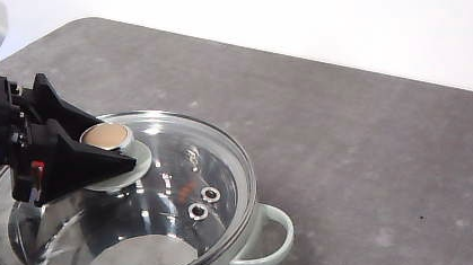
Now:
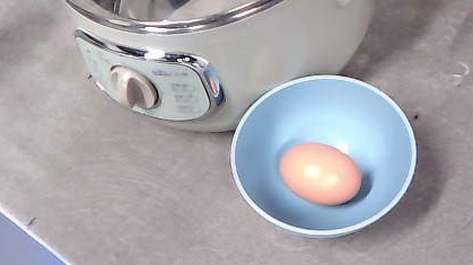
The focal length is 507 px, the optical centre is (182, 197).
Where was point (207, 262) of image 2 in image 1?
out of view
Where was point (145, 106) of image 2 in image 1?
out of view
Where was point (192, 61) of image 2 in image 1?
out of view
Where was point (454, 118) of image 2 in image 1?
out of view
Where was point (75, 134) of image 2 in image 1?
out of view
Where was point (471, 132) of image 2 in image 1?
out of view
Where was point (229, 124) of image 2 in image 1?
out of view
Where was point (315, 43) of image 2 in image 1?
out of view
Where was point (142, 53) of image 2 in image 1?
out of view
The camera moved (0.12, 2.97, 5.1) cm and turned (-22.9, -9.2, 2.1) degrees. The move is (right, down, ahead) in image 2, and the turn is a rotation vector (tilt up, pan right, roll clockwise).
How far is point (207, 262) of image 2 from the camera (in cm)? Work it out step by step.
Same point in image 1: out of view, so can't triangulate
Estimated depth ≈ 39.2 cm
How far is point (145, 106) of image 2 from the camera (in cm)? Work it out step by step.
Same point in image 1: out of view, so can't triangulate
Estimated depth ≈ 38.2 cm
